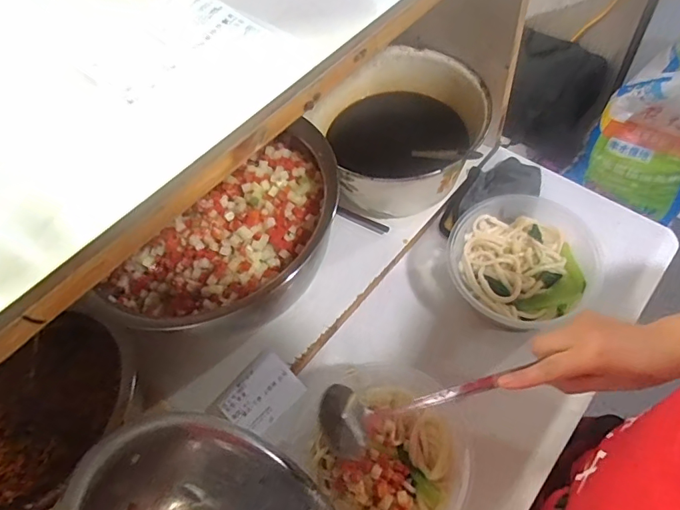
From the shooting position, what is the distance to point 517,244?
0.57 meters

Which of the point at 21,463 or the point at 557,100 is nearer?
the point at 21,463

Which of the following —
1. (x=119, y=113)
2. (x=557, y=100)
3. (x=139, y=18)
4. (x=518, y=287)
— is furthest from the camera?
(x=557, y=100)

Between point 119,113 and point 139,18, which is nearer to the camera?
point 119,113

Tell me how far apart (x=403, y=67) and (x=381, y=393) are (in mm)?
429

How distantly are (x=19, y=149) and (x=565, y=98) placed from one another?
1.56m

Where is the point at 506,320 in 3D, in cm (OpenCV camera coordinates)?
(18.1, 7.0, 51.6)

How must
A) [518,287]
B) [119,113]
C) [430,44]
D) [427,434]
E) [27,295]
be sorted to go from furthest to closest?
[430,44]
[518,287]
[427,434]
[119,113]
[27,295]

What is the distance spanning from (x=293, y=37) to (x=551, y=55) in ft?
4.38

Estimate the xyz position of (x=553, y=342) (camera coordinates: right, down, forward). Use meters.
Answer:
(0.193, 0.079, 0.430)

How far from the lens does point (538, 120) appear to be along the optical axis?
60.03 inches

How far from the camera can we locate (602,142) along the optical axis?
1.38 meters

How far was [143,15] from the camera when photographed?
370mm

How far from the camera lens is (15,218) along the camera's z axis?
0.903 ft

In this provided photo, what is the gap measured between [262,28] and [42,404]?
0.43 metres

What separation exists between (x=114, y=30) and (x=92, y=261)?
0.649ft

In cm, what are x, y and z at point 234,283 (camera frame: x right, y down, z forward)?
(-10.7, 2.9, 51.2)

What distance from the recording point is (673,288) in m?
1.43

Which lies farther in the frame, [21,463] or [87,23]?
[21,463]

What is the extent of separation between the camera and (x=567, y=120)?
4.960ft

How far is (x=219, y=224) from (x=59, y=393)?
229mm

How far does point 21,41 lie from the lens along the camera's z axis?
38.1cm

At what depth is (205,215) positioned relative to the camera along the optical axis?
547 mm
